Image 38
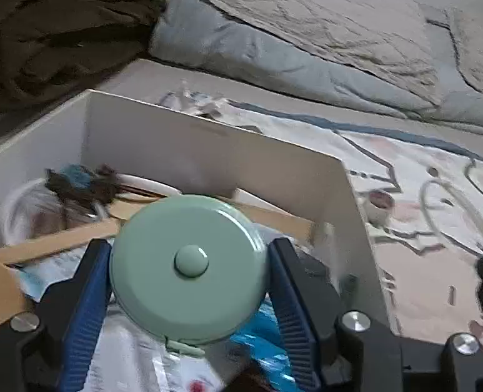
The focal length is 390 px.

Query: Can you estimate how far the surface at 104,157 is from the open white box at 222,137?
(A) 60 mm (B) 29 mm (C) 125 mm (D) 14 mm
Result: (C)
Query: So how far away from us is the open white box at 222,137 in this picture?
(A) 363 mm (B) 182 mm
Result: (A)
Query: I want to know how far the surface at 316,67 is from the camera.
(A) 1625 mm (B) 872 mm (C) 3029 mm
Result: (B)
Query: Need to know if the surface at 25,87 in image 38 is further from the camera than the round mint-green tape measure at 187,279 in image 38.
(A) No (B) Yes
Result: (B)
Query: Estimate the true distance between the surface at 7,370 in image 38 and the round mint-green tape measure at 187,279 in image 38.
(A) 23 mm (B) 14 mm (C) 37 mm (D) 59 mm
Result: (D)
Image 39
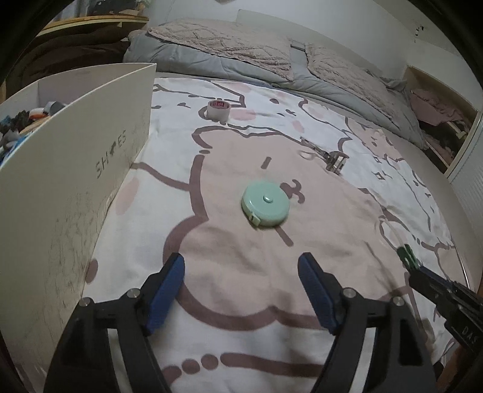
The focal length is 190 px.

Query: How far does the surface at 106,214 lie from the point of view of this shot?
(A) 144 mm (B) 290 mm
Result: (A)
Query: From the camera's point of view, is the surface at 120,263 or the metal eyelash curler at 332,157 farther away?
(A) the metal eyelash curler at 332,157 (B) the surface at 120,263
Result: (A)
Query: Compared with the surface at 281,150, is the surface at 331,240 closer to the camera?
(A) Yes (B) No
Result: (A)
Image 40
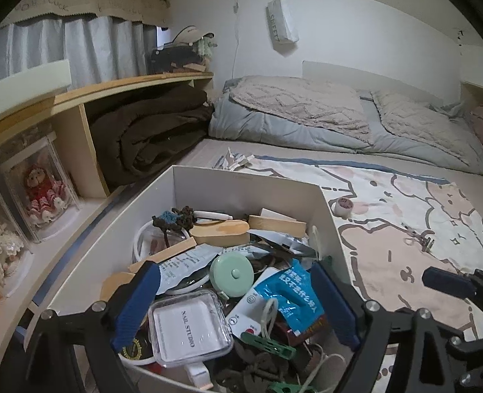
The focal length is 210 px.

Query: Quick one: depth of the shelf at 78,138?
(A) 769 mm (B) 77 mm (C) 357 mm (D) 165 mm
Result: (C)
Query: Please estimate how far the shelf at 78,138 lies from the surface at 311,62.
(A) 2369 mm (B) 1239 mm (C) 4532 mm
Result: (B)
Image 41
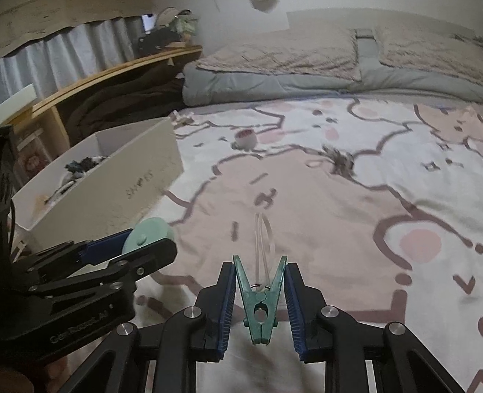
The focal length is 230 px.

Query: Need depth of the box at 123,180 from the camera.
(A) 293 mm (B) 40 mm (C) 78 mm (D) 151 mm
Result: (A)
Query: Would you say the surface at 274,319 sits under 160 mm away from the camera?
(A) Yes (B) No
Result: (A)
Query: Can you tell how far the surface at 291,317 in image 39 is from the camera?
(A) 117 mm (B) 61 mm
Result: (A)
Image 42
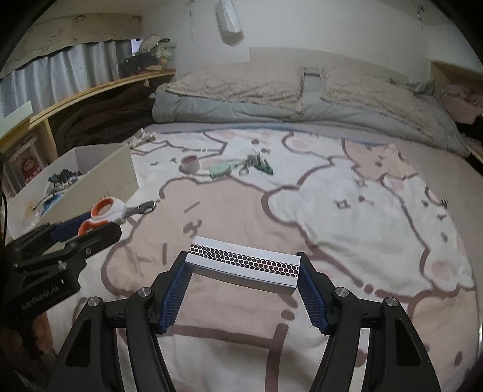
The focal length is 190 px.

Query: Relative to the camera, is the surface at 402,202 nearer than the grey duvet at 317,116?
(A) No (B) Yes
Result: (B)
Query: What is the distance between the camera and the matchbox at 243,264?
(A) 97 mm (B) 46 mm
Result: (A)
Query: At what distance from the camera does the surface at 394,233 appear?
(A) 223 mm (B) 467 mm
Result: (A)
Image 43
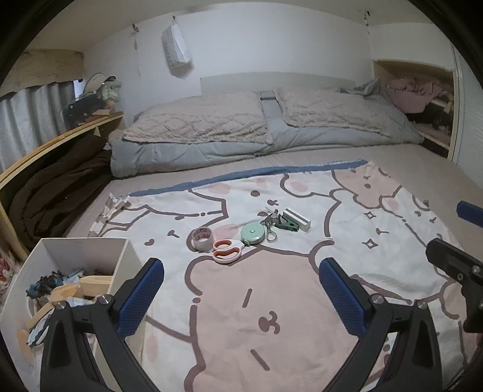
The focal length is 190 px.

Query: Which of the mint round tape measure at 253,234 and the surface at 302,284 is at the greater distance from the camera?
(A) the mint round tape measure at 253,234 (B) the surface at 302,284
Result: (A)
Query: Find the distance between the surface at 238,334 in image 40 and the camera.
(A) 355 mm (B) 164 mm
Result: (B)
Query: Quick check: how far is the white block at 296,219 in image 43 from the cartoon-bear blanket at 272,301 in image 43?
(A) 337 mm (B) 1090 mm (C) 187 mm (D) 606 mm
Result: (C)
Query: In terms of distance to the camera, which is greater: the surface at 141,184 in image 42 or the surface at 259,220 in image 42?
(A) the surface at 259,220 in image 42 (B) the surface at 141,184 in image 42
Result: (B)
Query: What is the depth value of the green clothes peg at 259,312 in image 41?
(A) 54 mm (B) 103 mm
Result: (B)
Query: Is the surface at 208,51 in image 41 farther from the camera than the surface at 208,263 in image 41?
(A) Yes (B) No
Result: (A)
